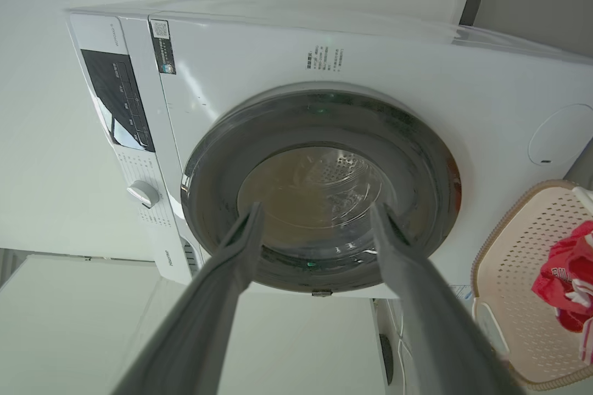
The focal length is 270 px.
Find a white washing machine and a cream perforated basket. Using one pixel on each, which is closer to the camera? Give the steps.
White washing machine: pixel (317, 111), depth ≈ 35.8 cm
Cream perforated basket: pixel (558, 204), depth ≈ 44.1 cm
Compare the depths: 35.8 < 44.1
Closer: white washing machine
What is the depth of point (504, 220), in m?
0.48
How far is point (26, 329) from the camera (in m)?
1.18
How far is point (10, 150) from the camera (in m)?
1.07
